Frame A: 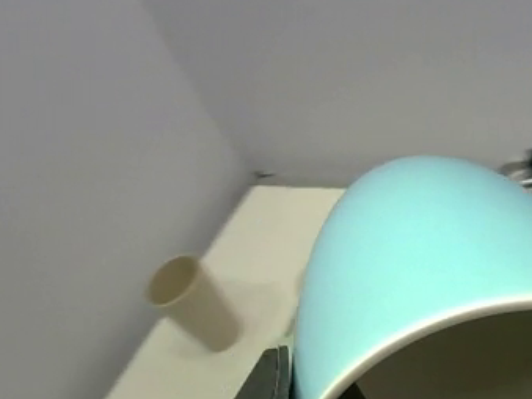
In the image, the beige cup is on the left.
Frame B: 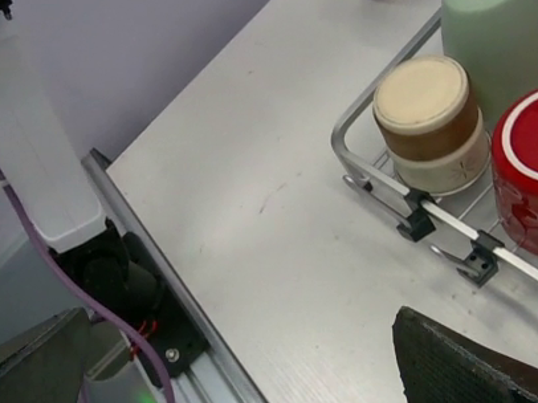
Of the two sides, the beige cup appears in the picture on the right.
